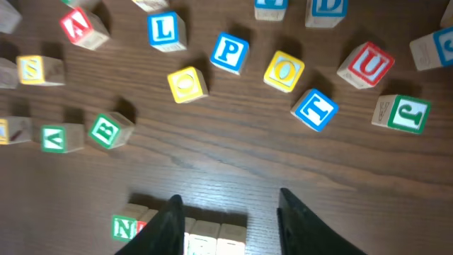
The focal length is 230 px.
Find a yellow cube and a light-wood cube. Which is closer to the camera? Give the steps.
Yellow cube: at (285, 69), depth ≈ 21.5 cm
Light-wood cube: at (16, 127), depth ≈ 27.7 cm
Comparison: 21.5 < 27.7
Answer: yellow cube
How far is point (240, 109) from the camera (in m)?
0.26
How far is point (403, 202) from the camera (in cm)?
24.1
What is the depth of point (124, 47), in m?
0.27
